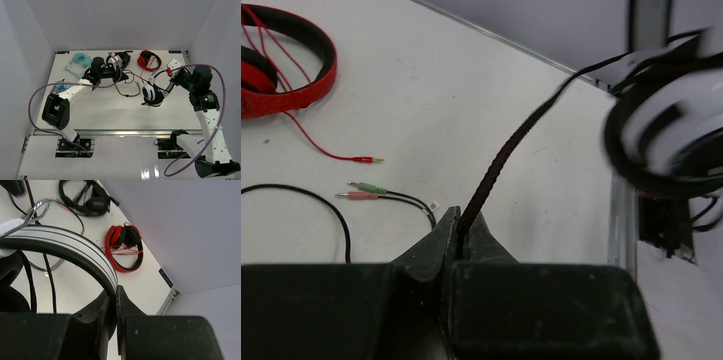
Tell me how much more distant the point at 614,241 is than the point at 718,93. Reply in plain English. Around 297 millimetres deeper.
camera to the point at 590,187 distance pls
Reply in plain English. Somewhere near 478 millimetres.
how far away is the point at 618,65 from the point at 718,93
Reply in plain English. approx 562 millimetres
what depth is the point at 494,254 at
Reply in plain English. The point at 494,254 sits about 88 millimetres away.
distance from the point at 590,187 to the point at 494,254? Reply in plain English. Close to 430 millimetres.
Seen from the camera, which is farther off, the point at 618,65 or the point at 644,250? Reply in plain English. I think the point at 618,65.
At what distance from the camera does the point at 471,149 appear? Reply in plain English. The depth is 444 millimetres.
